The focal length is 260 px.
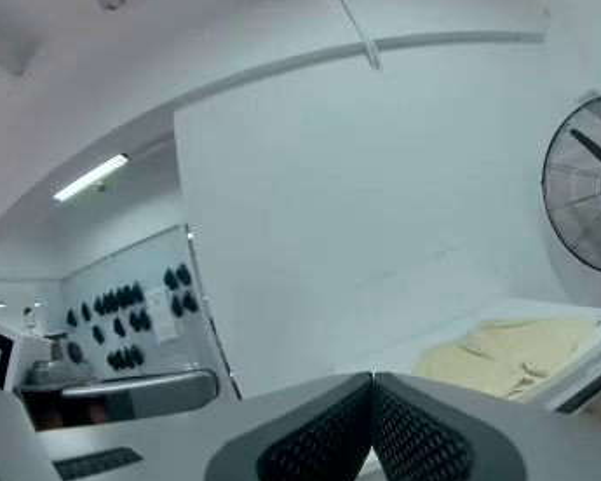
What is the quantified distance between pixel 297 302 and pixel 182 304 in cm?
137.6

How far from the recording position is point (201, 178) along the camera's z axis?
3.743 feet

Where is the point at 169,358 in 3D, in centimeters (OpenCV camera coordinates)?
(-105.6, 89.3, 197.6)

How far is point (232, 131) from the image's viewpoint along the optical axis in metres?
1.145

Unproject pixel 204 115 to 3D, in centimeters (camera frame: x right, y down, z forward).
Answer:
(-46.2, -56.4, 118.1)

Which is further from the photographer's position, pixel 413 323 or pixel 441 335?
pixel 413 323

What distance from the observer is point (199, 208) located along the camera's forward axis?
1126 mm

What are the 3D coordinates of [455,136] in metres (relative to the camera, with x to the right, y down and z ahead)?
(0.661, -0.473, 0.976)

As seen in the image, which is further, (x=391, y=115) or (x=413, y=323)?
(x=391, y=115)

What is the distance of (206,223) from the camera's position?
1.112 m

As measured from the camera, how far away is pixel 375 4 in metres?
1.066

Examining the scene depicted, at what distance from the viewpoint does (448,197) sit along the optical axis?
0.952 meters

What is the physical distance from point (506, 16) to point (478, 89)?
2.127ft

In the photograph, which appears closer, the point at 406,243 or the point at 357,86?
the point at 406,243

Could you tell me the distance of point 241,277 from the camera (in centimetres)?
106.1

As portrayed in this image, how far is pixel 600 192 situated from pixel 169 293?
273.1 cm

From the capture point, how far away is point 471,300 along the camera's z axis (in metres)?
0.887

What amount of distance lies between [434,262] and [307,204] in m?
0.557

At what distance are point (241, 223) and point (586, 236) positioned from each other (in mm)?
1424

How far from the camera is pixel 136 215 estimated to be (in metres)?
2.036

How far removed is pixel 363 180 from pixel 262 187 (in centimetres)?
41.0
